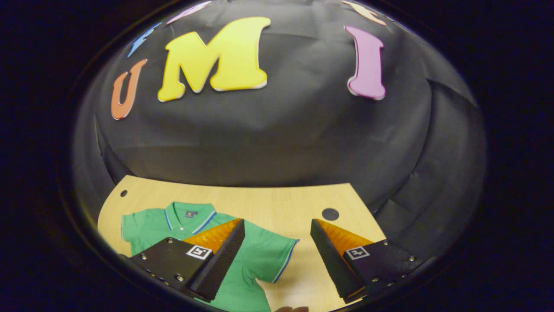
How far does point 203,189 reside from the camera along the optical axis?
1.418 feet

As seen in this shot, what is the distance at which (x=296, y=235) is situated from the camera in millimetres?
303

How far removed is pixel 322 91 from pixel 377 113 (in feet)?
0.657

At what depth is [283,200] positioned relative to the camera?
41.5 centimetres

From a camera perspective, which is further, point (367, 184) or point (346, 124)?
point (367, 184)

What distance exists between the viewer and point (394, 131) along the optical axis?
0.358 meters

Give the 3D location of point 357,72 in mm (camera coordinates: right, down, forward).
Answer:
(214, -266, 258)

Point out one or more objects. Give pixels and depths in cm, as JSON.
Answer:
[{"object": "shirt", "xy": [181, 219], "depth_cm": 30.0}]

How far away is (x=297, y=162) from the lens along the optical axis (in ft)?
1.379

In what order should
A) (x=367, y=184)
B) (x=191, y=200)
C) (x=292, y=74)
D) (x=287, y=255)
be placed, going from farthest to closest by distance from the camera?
1. (x=367, y=184)
2. (x=191, y=200)
3. (x=292, y=74)
4. (x=287, y=255)

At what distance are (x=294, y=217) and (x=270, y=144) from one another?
0.240 metres

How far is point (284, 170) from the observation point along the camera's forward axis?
0.437m

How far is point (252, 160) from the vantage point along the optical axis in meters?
0.404

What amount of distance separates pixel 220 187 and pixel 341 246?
452mm

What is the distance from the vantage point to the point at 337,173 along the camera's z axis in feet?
1.496

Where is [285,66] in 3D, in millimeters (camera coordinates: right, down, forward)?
(17, -259, 268)

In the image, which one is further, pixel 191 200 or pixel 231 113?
pixel 191 200

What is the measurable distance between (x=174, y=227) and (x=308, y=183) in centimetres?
47.0
